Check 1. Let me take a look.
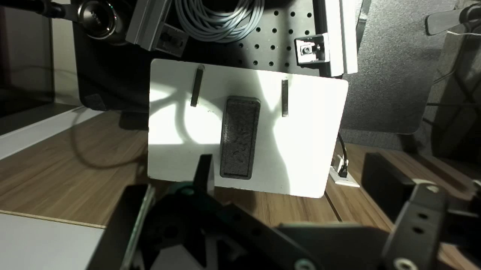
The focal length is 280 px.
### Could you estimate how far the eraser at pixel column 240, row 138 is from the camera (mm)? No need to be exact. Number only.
431

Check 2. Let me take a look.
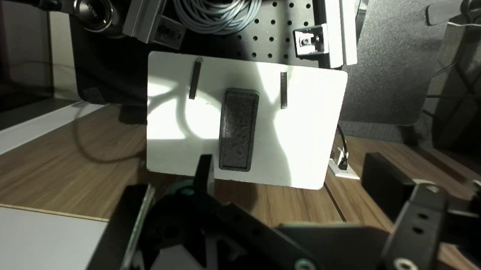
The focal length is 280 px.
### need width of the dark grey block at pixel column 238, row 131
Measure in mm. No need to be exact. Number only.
55

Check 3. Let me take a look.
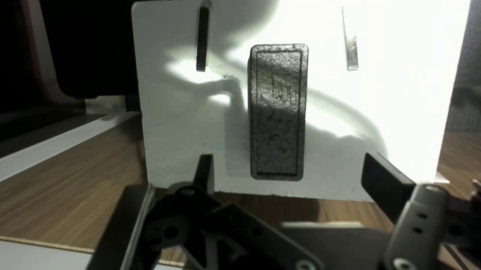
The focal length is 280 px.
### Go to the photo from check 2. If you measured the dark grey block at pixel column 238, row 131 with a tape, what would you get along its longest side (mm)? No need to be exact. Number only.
133

